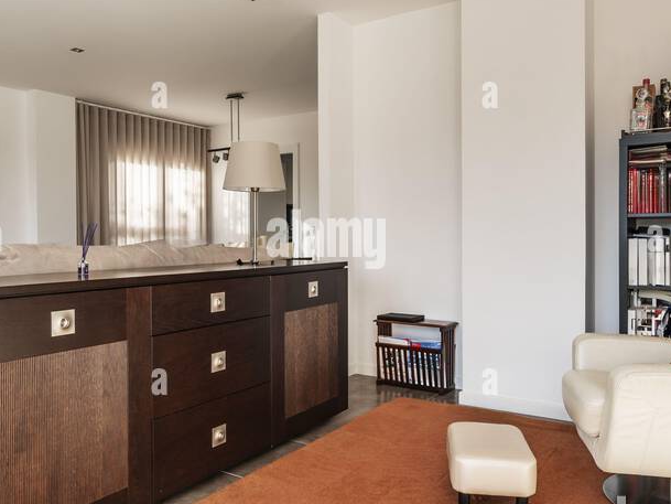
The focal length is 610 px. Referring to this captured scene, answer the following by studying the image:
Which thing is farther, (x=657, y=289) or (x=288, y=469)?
(x=657, y=289)

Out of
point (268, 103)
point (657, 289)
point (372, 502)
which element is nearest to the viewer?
point (372, 502)

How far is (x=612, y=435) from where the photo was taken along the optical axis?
6.22ft

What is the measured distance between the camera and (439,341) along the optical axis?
4315 mm

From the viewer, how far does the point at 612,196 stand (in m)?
3.75

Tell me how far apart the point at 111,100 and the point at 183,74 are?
61.4 inches

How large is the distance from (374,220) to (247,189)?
4.81 feet

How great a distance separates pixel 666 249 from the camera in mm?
3332

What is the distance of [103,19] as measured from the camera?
456 centimetres

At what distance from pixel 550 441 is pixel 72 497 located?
2.26 m

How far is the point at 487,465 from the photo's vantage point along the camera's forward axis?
2.07 metres

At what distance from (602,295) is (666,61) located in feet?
4.65

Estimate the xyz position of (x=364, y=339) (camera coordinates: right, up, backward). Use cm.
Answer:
(23, -71, -480)

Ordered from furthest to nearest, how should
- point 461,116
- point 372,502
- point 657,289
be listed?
1. point 461,116
2. point 657,289
3. point 372,502

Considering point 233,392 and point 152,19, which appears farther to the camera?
point 152,19

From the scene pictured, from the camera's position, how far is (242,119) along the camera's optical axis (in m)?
8.10

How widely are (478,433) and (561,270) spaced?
1560mm

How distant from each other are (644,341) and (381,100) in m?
2.83

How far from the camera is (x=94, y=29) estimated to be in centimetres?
476

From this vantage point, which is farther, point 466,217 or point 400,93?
point 400,93

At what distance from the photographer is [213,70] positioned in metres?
5.89

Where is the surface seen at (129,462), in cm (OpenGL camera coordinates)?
(-74, -76, -210)

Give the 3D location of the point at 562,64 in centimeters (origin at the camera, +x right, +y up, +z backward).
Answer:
(131, 107, -359)
